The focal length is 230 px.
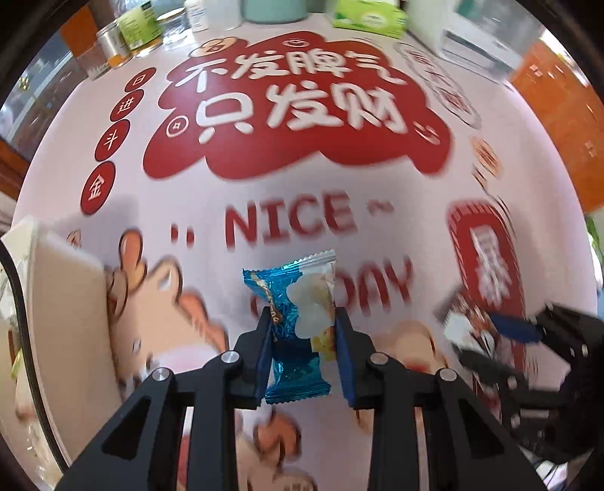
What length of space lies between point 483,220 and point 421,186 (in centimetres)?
7.5

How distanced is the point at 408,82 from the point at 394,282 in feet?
0.850

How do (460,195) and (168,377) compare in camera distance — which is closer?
(168,377)

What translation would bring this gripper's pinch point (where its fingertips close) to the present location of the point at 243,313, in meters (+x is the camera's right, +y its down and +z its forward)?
(-0.037, 0.002, 0.013)

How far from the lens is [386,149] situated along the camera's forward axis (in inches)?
7.07

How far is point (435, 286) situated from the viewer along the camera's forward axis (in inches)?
6.04

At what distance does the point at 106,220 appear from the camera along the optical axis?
0.154 m

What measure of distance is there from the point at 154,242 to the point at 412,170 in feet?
0.721

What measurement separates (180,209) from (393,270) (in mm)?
164

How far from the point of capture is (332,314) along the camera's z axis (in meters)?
0.107

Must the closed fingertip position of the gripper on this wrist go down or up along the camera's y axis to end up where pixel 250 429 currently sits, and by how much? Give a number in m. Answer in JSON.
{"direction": "down", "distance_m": 0.084}

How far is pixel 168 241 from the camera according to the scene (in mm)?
152

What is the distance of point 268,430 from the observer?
0.410ft

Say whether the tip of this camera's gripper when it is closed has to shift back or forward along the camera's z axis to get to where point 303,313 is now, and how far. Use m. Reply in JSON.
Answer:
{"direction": "back", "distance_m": 0.025}

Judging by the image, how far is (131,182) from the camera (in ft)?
0.534

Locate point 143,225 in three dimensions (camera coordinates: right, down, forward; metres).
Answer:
(-0.125, -0.024, 0.154)

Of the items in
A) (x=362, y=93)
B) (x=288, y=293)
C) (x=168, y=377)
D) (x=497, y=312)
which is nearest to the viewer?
(x=168, y=377)

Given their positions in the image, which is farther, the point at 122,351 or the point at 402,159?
the point at 402,159

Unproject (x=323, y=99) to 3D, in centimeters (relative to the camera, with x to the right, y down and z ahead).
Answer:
(2.3, -15.5, 19.2)

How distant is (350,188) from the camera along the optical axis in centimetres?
16.8

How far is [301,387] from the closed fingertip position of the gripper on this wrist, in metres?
0.042

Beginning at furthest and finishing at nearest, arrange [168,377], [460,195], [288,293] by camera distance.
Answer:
[460,195]
[288,293]
[168,377]

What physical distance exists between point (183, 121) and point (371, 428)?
30.9 centimetres

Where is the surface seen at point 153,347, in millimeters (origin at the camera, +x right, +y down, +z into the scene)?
(-106, 66, 134)

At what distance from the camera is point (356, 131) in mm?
182

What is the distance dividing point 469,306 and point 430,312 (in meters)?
0.031

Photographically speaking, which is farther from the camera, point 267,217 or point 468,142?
point 468,142
